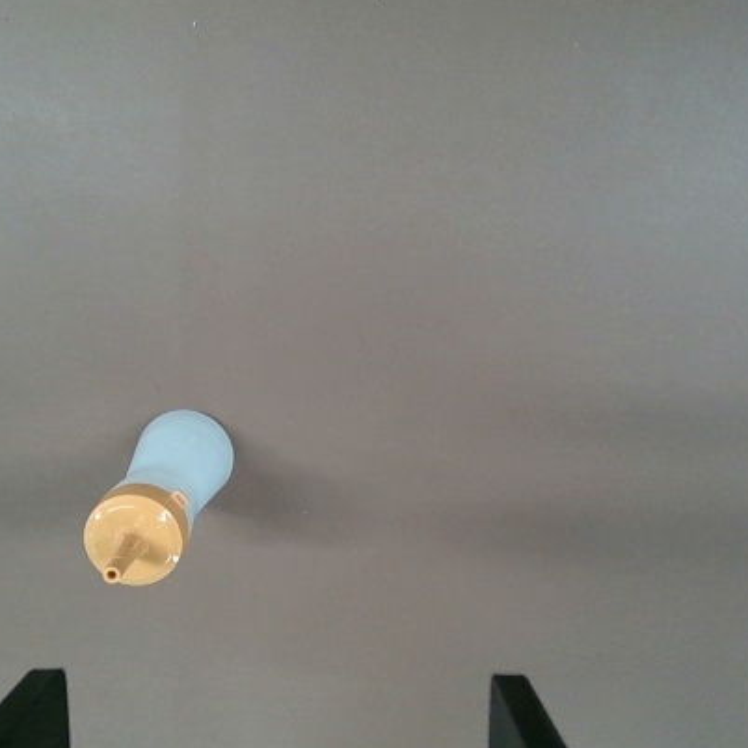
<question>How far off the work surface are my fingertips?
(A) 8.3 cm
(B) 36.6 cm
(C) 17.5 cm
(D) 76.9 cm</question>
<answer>B</answer>
